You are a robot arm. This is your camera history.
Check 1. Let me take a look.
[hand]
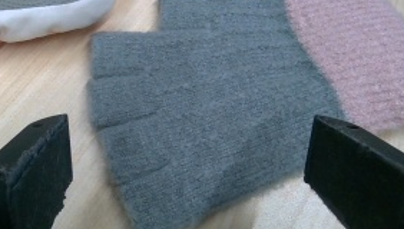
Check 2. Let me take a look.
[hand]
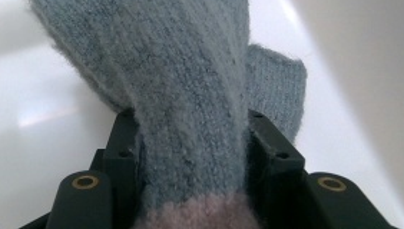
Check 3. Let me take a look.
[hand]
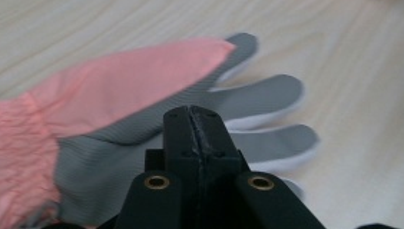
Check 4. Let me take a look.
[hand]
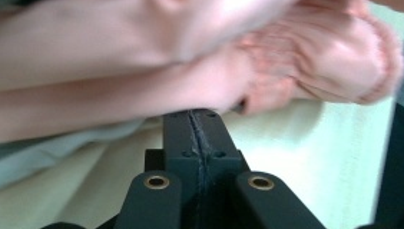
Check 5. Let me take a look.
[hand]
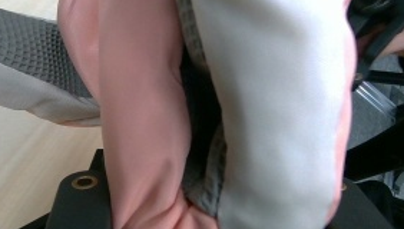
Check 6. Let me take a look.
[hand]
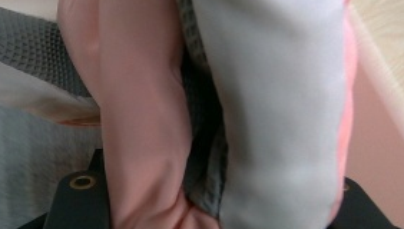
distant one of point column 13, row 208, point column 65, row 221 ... point column 13, row 208
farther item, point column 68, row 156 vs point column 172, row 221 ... point column 68, row 156
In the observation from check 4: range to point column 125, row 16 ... 0.085 m
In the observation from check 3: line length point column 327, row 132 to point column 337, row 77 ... 0.050 m
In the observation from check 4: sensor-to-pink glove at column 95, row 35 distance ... 0.091 m
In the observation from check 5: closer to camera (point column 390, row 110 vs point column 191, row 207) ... point column 191, row 207
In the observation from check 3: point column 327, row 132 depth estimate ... 0.221 m
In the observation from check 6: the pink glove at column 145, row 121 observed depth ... 0.066 m
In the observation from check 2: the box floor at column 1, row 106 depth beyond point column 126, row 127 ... 0.063 m
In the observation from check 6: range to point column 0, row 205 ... 0.171 m
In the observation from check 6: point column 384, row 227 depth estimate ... 0.068 m
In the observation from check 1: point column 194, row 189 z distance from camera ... 0.127 m
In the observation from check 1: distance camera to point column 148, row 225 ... 0.117 m
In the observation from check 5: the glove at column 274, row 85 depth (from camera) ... 0.057 m
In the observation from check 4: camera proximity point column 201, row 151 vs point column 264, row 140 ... point column 201, row 151
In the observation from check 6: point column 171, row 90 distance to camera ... 0.066 m
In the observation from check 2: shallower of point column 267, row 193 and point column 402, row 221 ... point column 267, row 193
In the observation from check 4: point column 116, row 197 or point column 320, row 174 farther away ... point column 320, row 174
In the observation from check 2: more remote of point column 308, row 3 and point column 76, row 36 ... point column 308, row 3
